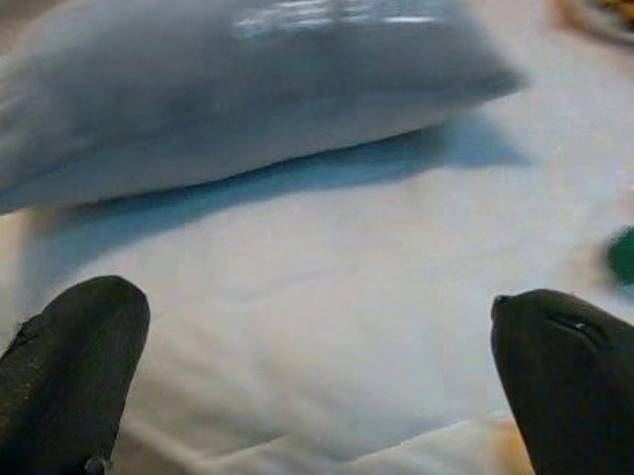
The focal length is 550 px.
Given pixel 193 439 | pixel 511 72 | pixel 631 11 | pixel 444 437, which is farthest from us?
pixel 631 11

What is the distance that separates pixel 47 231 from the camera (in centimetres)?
43.3

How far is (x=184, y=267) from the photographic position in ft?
1.27

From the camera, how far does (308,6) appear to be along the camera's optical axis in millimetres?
368

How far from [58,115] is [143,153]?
5.9 cm

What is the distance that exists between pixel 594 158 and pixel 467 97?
113 mm

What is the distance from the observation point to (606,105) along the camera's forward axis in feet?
1.57

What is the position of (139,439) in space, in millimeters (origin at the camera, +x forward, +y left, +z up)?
(368, 125, -142)

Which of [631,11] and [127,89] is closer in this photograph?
[127,89]

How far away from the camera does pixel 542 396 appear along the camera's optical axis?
85 mm

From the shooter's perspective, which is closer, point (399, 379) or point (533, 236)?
point (399, 379)

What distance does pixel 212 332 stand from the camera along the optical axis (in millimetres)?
351

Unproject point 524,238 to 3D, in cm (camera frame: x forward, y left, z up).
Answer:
(36.8, -13.5, -0.1)

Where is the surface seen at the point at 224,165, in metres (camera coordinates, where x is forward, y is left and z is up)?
(0.410, 0.070, 0.054)

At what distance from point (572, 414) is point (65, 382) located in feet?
0.22

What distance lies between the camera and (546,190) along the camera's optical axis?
1.321ft

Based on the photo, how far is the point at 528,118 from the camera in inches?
18.85

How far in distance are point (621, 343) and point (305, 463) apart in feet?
0.90

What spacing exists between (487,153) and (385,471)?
260 mm

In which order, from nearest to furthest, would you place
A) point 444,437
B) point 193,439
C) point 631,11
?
point 444,437
point 193,439
point 631,11

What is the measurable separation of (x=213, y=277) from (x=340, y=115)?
147 millimetres

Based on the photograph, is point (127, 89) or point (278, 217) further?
point (278, 217)

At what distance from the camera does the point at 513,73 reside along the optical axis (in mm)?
384
